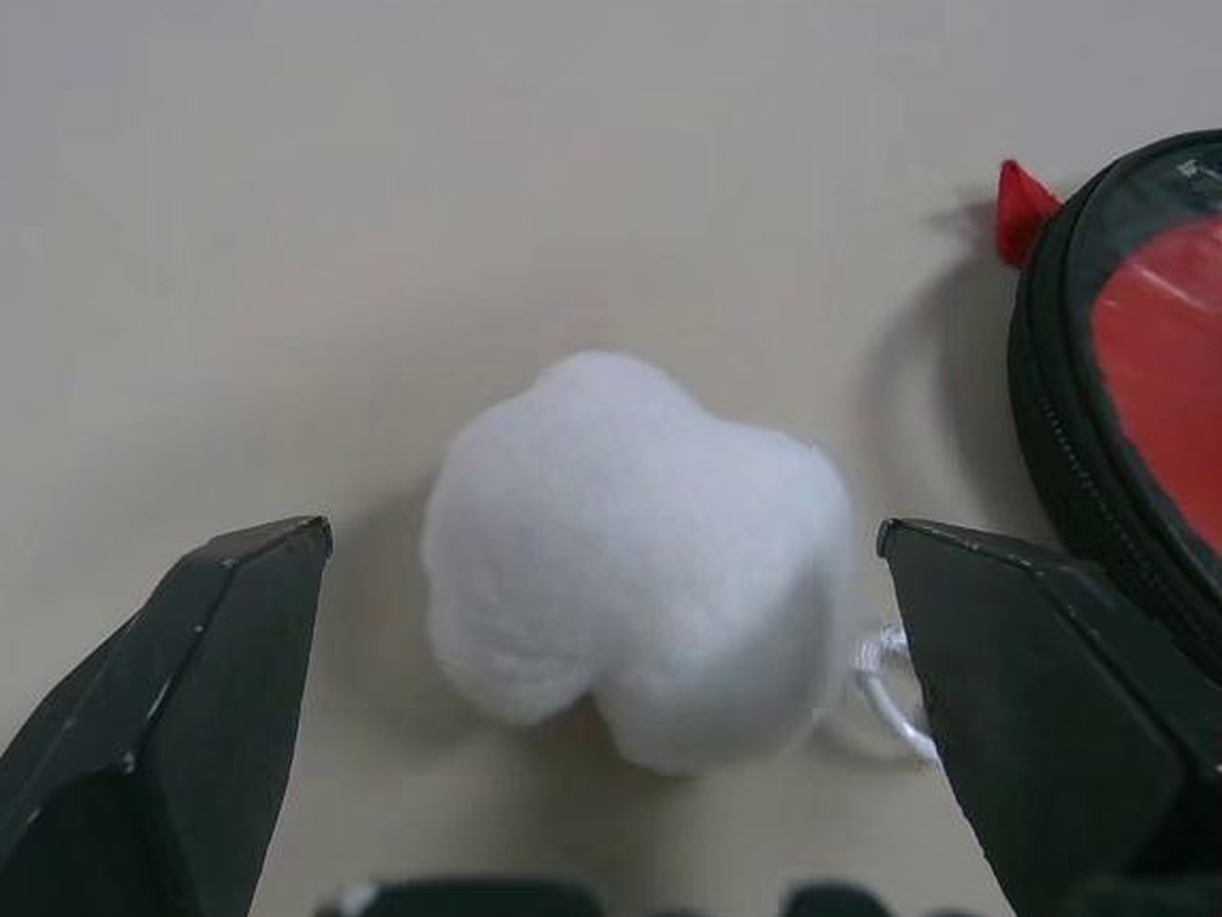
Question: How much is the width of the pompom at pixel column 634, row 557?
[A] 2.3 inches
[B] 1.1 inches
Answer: [A]

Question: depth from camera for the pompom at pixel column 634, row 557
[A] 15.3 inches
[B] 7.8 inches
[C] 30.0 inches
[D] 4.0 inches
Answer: [D]

